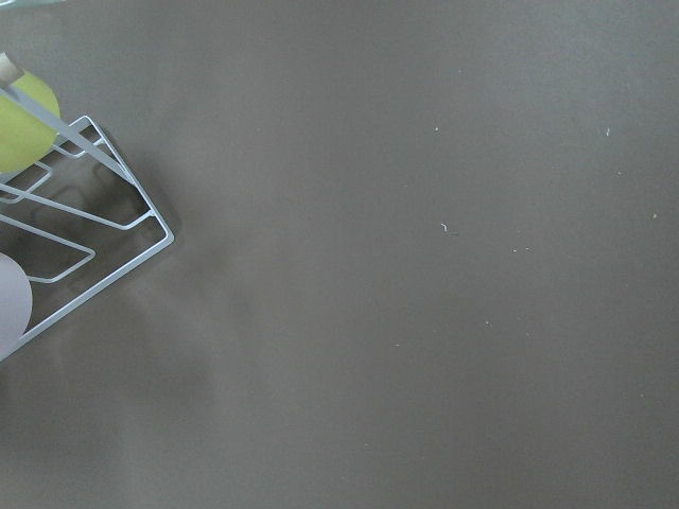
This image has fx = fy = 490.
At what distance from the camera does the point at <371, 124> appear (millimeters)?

That's 429 mm.

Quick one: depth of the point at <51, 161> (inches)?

I'd say 16.6 in.

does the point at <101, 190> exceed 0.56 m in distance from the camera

Nope.

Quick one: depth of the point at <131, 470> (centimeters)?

I'd estimate 38.2 cm.

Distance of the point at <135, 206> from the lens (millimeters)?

It's about 415 mm away.

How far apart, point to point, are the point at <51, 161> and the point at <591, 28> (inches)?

It's about 19.3 in.

